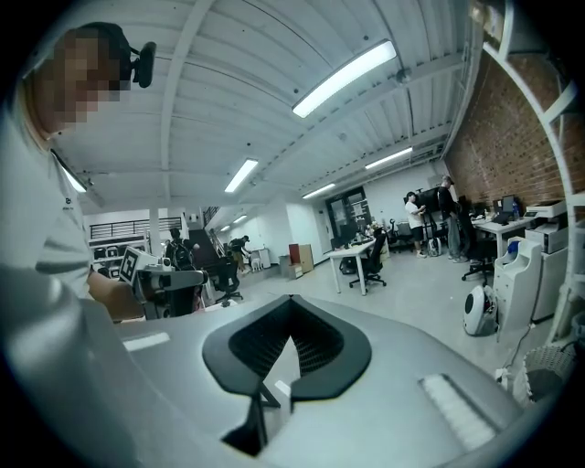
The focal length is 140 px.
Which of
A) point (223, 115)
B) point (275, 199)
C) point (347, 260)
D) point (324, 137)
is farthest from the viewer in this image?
point (275, 199)

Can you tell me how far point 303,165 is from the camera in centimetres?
329.1

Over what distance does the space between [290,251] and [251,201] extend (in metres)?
2.141

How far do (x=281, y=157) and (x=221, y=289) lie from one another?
307.6 cm

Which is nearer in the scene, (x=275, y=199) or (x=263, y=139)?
(x=263, y=139)

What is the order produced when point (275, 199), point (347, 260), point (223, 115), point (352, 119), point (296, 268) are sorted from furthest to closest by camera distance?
point (275, 199), point (296, 268), point (347, 260), point (352, 119), point (223, 115)

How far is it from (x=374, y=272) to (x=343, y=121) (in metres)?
2.502

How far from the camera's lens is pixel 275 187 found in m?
4.211

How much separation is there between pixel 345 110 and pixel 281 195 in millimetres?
3259

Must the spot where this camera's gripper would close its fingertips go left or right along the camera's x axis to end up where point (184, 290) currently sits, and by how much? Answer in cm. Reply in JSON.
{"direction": "left", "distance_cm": 18.6}

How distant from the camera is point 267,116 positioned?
1.614 metres

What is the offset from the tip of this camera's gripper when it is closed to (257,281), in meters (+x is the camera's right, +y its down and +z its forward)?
(-1.175, 1.691, 4.224)

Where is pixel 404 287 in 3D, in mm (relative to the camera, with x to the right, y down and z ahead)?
(1793, 938, 1774)

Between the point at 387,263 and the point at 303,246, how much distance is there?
2.439 m

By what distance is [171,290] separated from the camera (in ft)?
0.564

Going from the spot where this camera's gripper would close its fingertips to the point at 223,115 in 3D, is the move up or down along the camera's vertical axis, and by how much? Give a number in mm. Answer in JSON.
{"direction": "up", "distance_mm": 1550}

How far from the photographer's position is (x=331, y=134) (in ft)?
7.360

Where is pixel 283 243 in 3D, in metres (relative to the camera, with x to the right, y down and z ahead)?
(-0.315, 0.487, 4.674)

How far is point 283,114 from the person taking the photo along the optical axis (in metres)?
1.638

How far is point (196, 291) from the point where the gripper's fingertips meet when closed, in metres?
0.204

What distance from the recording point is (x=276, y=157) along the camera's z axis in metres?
2.710

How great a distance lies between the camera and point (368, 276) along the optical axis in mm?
2336

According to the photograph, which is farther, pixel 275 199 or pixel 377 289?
pixel 275 199

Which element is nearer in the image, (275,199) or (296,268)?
(296,268)

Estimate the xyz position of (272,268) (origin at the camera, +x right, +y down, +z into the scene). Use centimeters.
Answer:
(-72.3, 139.5, 480.9)

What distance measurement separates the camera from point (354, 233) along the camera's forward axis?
3.020m

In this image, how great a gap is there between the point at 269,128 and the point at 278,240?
3.602 meters
